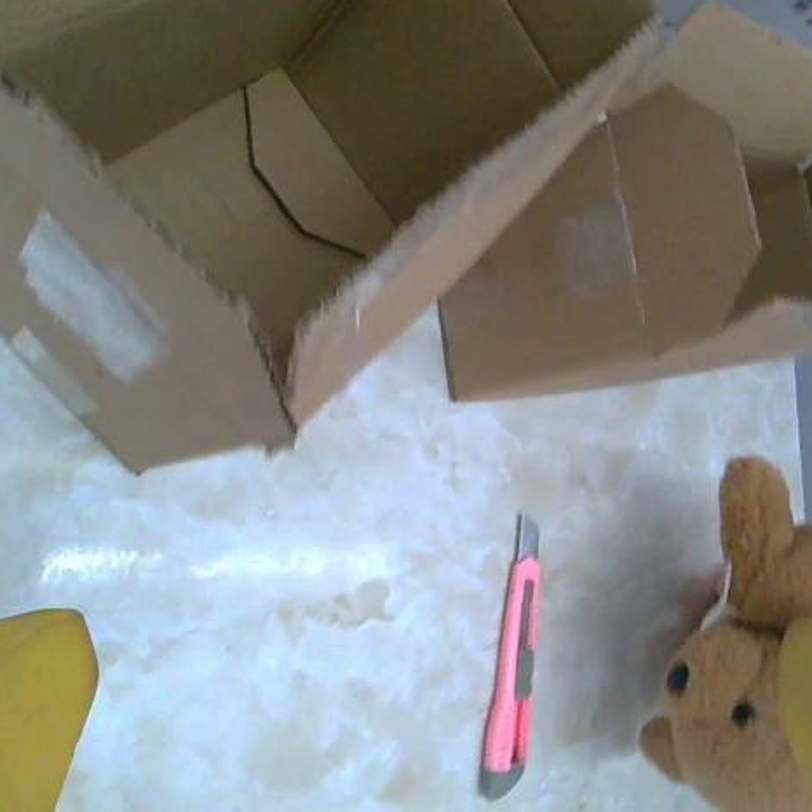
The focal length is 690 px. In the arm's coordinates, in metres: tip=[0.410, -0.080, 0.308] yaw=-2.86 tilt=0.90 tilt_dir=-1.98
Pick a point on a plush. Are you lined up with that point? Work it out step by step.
Plush: at (755, 675)
Where the gripper would land if lowered straight down: (39, 565)
Offset right in the picture ≈ 0.353 m
Offset up in the picture ≈ -0.064 m
Picture right, in the arm's axes = (cos(yaw), sin(yaw)) = (cos(-2.86), sin(-2.86)) = (-0.961, -0.278)
Picture up, in the arm's axes = (-sin(yaw), cos(yaw)) = (0.278, -0.961)
Move = offset right × picture right + offset up × picture up = 0.353 × (-0.961, -0.278) + (-0.064) × (0.278, -0.961) = (-0.357, -0.037) m
Target = tip + move = (0.410, -0.080) + (-0.357, -0.037) = (0.053, -0.117) m
Distance to move = √((-0.357)² + (-0.037)²) = 0.359 m
Lined up (within 0.02 m)? 0.359 ≥ 0.02, so no
